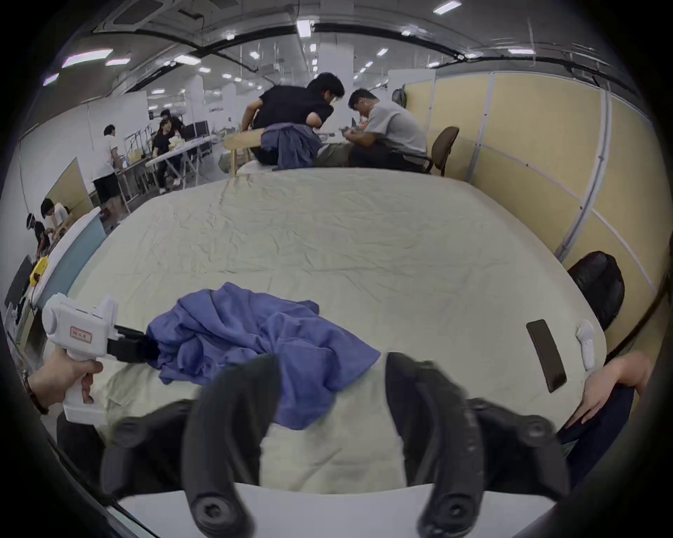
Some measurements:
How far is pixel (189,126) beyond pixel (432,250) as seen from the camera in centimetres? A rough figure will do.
The range offset of pixel (189,126) beyond pixel (432,250) is 329 cm.
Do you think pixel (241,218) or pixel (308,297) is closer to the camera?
The nearer to the camera, of pixel (241,218) and pixel (308,297), is pixel (308,297).
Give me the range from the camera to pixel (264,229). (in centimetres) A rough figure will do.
The distance between the lens and pixel (264,229) is 50 cm.
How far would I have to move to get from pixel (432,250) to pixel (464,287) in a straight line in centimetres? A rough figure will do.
Measured in 3D, the distance from pixel (432,250) to pixel (464,287) is 12 cm.
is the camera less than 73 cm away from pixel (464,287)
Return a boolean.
True
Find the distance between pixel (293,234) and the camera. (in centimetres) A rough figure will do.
The estimated depth of pixel (293,234) from the camera is 48 cm.
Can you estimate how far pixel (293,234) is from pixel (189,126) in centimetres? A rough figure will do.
The vector from pixel (189,126) to pixel (293,234) has a length of 672 cm.
